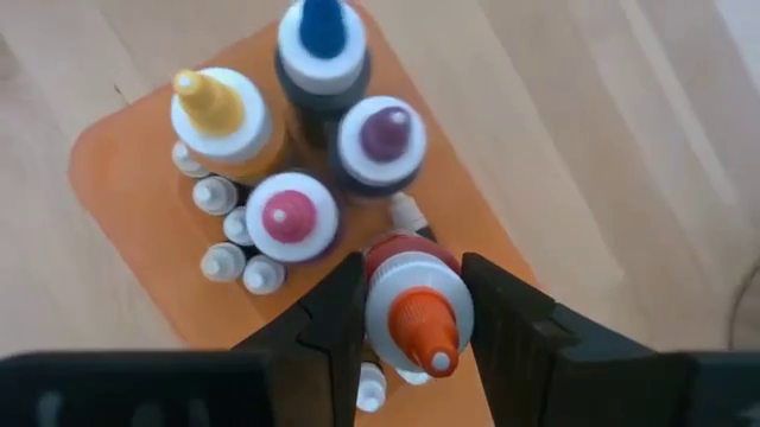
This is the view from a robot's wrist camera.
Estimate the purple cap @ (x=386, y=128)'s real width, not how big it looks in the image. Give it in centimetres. 1.5 cm.
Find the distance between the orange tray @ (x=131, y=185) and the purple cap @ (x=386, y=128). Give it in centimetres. 15.4 cm.
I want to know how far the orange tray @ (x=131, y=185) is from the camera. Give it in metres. 0.195 m.
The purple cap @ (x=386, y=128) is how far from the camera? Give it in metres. 0.112 m.
